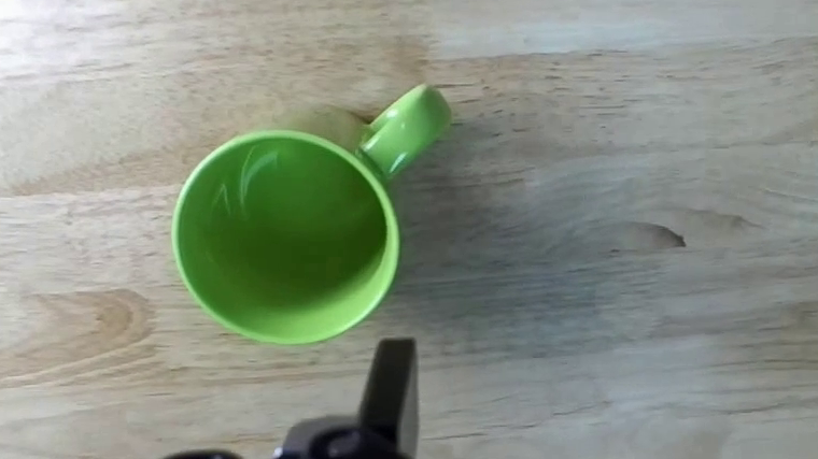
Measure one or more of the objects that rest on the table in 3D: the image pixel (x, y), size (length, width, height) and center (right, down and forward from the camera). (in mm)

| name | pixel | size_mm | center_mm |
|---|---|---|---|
| green mug | [286, 233] | [111, 87, 95] | [-41, -19, 350] |

